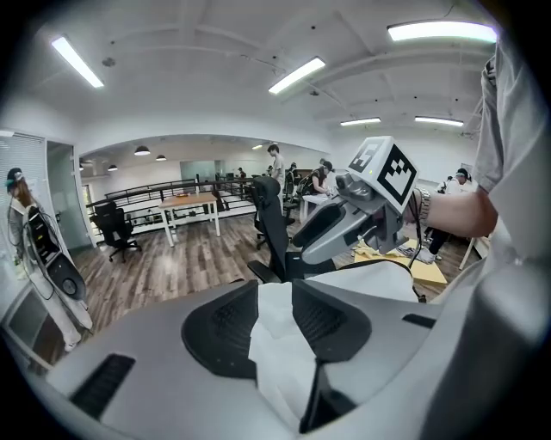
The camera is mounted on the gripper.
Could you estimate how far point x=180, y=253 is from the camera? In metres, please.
Looks like 1.84 m.
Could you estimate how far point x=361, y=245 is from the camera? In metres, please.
Looks like 0.82 m.
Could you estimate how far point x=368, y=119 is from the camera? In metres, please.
Looks like 2.63 m.
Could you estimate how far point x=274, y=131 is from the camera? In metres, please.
Looks like 3.54 m.
